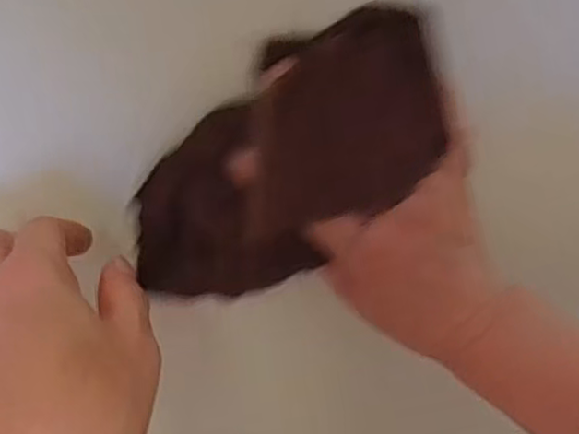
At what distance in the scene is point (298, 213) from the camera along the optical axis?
0.30 meters

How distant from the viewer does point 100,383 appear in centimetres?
20.9

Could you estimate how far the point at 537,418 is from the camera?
332mm

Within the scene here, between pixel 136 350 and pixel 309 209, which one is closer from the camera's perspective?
pixel 136 350

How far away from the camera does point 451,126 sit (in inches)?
12.40

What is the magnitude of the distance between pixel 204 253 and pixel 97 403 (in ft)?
0.40

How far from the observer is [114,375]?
21.7 cm

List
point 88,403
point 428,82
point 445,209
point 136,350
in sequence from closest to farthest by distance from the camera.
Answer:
1. point 88,403
2. point 136,350
3. point 428,82
4. point 445,209

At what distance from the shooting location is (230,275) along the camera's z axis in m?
0.32

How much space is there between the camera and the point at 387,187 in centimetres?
31.0

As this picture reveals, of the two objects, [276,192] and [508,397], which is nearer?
[276,192]

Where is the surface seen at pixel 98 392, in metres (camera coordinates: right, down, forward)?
(-0.058, 0.053, 0.206)

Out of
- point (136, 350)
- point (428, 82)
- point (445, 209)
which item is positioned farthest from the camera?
point (445, 209)

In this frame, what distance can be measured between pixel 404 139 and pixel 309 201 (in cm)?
4.8

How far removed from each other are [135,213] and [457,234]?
0.15 meters

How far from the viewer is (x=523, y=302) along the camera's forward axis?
1.087 ft

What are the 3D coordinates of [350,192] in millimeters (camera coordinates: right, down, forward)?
(27, -11, 307)

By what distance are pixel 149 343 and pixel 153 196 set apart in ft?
0.29

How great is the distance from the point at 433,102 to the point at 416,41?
2.8 centimetres

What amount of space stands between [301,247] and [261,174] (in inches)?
1.54

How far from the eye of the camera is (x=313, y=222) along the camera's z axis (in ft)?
1.01

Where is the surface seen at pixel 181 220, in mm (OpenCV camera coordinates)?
(-50, 2, 316)

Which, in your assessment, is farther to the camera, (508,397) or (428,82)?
(508,397)
